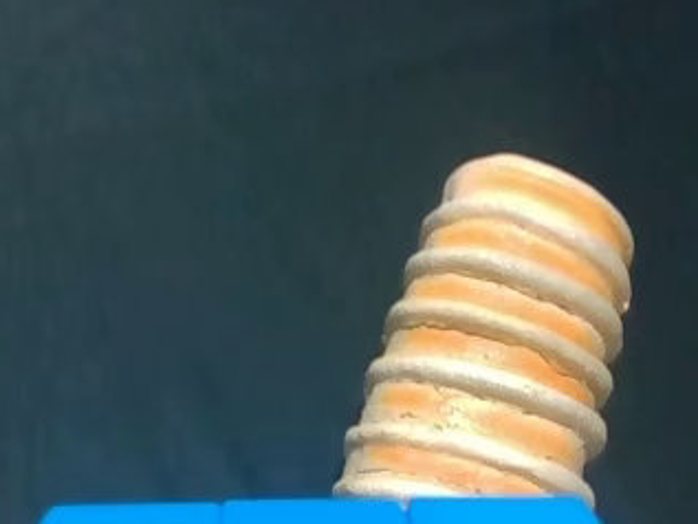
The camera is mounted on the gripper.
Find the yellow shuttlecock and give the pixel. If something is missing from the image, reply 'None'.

None

Point to the tan roll. If something is missing from the image, reply 'None'.

(500,344)

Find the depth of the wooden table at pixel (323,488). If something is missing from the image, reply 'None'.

None

